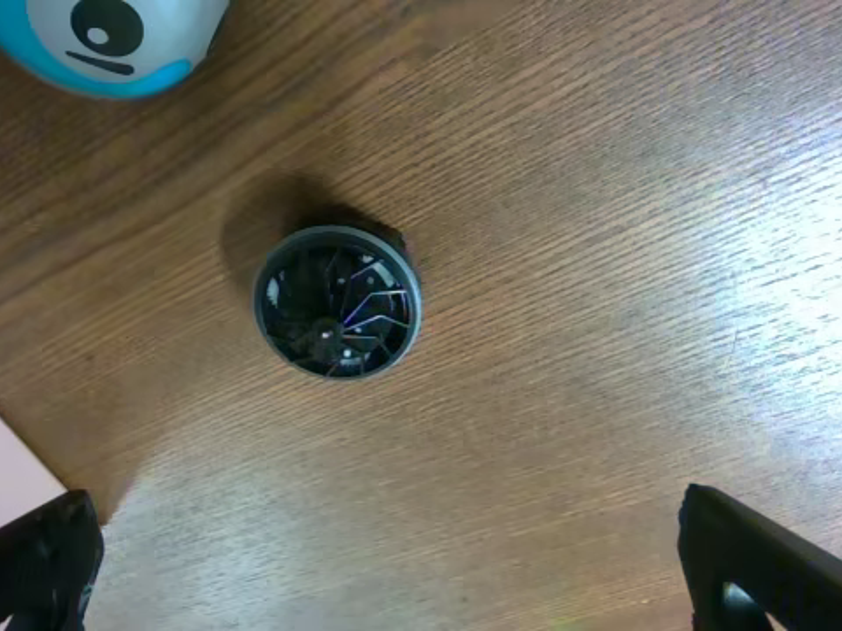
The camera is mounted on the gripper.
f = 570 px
If you push the blue toy near <116, 49> sideways from its right side, as seen from the camera, does it move away from the gripper or toward the gripper? Answer in JSON.
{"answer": "away from the gripper"}
To shift the view from the blue toy near <116, 49> toward the black round disc toy near <337, 295>, should the camera pan left or right? Answer in JSON.
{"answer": "right"}
